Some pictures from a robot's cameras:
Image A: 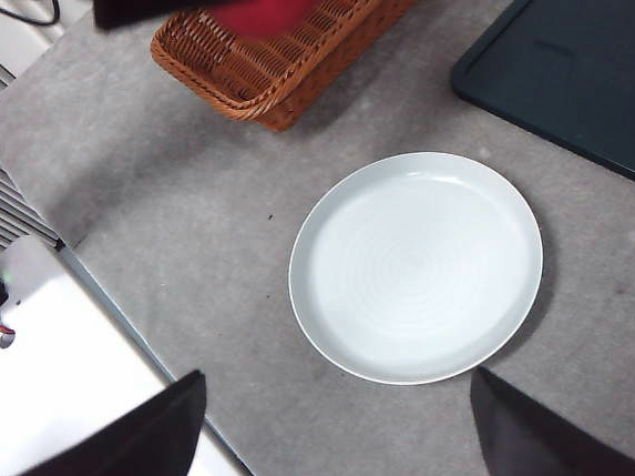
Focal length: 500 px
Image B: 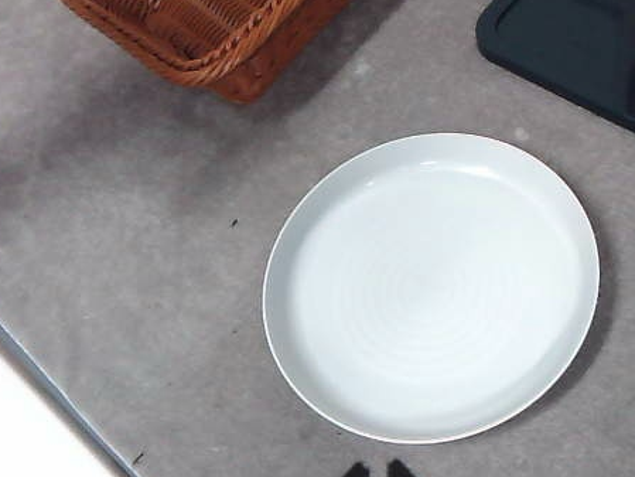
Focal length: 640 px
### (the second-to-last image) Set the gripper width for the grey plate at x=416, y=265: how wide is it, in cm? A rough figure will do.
~19 cm

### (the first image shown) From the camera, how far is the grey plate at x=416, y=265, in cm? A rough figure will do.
~38 cm

